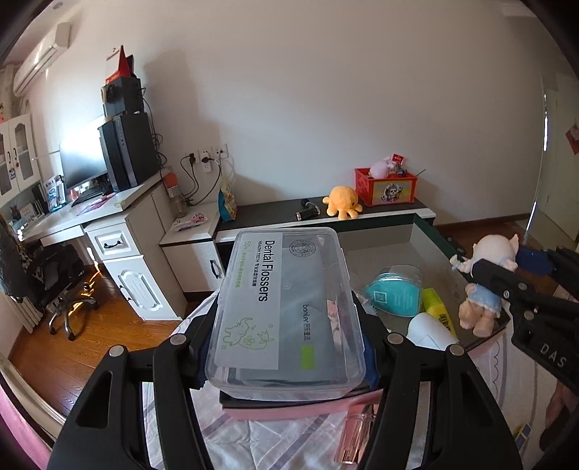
point x=97, y=295 behind point x=183, y=98 (depth) - 323mm.
3D dist the dental flosser box seen at x=286, y=304 to point x=367, y=175 - 1322mm.
nearest pick (the dental flosser box seen at x=286, y=304, point x=367, y=175) - The dental flosser box seen at x=286, y=304.
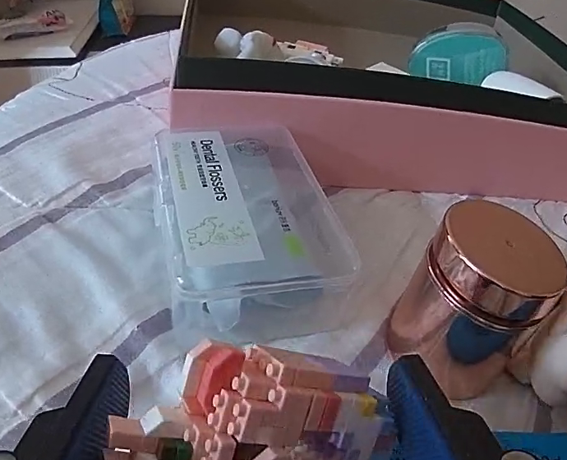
the dental flosser case seen at x=254, y=227 behind the copper-lidded jar seen at x=484, y=280 (depth) - 28mm.
3D dist the copper-lidded jar seen at x=484, y=280 to the pink box seen at x=398, y=140 - 109mm.
nearest pick (point x=311, y=429, the pink box seen at x=398, y=140) - Point x=311, y=429.
